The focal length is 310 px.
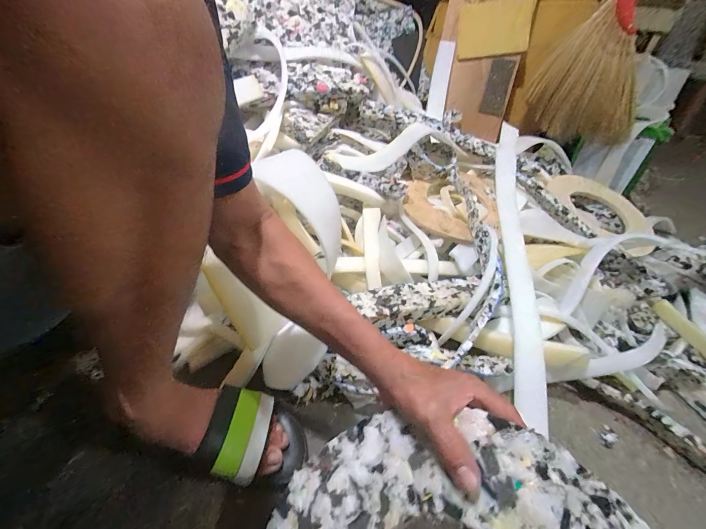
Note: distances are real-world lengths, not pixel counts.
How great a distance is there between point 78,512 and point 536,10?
1478 millimetres

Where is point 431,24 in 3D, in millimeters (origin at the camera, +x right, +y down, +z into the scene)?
(279, -854, 1098)

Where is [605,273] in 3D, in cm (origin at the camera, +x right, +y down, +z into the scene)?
(63.4, 2.4, 77.4)

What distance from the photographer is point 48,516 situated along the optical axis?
332 mm

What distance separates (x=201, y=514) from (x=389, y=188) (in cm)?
60.8

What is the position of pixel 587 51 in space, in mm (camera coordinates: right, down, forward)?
(663, -603, 872)

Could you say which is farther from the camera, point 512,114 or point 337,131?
point 512,114

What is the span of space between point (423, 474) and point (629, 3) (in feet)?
4.024

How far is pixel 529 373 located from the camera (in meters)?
0.474

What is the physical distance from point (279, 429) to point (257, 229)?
0.263m

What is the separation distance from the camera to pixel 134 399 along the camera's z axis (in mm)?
311

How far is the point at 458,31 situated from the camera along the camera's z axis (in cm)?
97.6

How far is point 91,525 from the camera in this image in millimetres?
332

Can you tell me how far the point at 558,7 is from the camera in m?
0.913

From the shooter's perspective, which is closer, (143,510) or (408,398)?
(408,398)

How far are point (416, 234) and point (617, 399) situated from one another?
0.441m

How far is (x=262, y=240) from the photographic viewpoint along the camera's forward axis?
33.6 centimetres

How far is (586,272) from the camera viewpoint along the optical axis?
2.053ft

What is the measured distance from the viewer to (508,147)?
85.7 cm

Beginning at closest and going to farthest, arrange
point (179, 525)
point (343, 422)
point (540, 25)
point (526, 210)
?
point (179, 525) → point (343, 422) → point (526, 210) → point (540, 25)

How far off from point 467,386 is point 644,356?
50.3cm

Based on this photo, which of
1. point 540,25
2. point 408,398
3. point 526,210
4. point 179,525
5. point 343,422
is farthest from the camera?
point 540,25

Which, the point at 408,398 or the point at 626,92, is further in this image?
the point at 626,92
